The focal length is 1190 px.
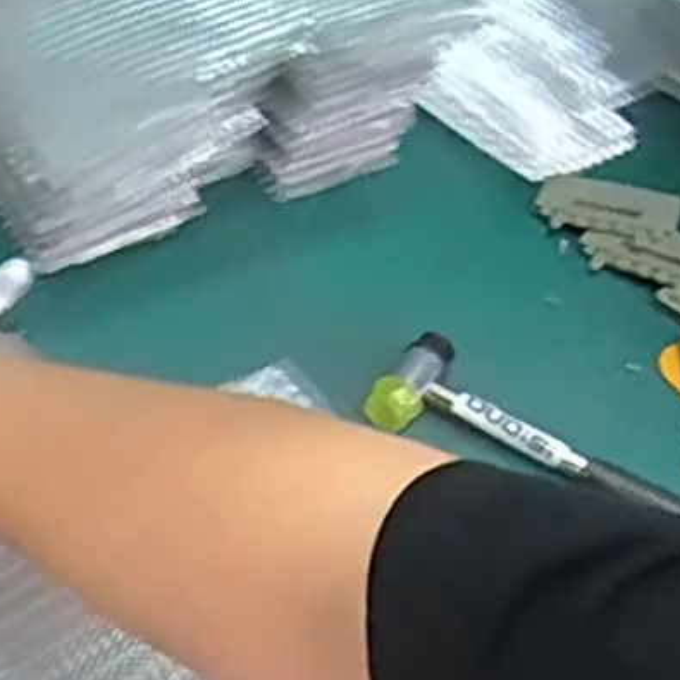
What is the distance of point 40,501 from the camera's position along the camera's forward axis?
0.39m

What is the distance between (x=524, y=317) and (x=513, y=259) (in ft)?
0.14

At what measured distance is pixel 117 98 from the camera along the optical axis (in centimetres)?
60.9

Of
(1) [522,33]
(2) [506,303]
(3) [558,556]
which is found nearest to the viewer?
(3) [558,556]

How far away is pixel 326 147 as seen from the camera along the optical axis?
2.407 feet

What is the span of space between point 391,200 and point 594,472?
22.8 centimetres

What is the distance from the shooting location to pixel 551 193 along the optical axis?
29.68 inches

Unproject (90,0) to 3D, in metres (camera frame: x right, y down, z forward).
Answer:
(-0.142, -0.193, 0.665)

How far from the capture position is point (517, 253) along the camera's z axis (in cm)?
73.3

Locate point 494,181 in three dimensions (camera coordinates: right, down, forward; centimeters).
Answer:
(9.7, -9.9, 74.4)

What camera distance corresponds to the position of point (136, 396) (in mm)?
389

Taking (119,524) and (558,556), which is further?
(119,524)

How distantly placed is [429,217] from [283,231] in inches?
3.59

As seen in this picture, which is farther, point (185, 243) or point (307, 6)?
point (185, 243)

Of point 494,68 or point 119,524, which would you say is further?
point 494,68

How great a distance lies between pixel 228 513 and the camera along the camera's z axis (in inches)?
13.67

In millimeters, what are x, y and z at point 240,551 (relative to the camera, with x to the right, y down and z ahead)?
(-28, 60, 342)

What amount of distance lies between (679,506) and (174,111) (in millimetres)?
316

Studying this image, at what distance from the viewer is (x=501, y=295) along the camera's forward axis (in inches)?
28.07

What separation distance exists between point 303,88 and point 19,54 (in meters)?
0.16

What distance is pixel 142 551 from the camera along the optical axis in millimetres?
364

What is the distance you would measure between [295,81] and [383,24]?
78 millimetres

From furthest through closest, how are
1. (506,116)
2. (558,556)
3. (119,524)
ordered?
(506,116) > (119,524) > (558,556)
